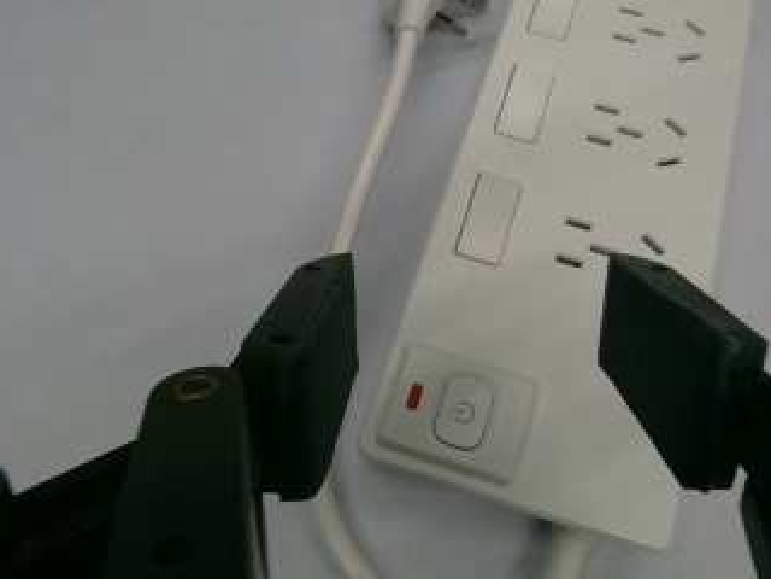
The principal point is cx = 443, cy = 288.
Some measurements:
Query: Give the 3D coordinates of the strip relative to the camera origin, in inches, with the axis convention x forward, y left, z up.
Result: (6.7, -2.1, 1.9)
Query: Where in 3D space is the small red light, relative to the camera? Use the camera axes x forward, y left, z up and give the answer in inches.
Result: (5.5, 0.3, -1.1)
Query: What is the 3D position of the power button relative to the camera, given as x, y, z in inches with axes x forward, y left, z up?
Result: (5.4, -0.1, -1.3)
